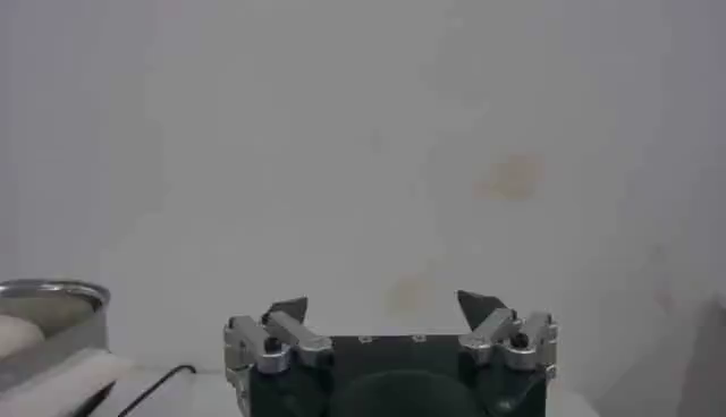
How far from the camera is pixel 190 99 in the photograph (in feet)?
1.912

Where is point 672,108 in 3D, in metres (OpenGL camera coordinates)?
(0.433, 0.149, -0.516)

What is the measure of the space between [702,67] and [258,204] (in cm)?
67.1

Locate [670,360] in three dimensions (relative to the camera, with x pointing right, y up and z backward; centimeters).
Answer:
(46.2, -22.2, -55.3)

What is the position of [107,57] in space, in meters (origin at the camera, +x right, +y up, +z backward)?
(-0.417, 0.252, -0.588)

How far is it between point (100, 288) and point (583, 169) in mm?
629

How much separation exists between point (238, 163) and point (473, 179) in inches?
14.39

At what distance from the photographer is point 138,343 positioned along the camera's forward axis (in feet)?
2.087

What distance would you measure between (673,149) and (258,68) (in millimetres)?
621

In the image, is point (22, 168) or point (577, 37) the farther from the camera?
point (22, 168)

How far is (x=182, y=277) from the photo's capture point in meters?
0.618

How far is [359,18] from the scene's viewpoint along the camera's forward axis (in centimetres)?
54.1

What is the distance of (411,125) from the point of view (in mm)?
554

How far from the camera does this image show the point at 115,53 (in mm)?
587

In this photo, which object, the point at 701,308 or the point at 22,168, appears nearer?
the point at 701,308

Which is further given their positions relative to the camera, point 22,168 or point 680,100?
point 22,168

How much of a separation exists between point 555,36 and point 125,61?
2.159ft

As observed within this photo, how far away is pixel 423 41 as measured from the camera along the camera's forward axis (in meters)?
0.537

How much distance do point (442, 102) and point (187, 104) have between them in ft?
1.309

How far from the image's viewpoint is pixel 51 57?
59.6 cm

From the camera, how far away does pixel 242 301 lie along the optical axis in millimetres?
610
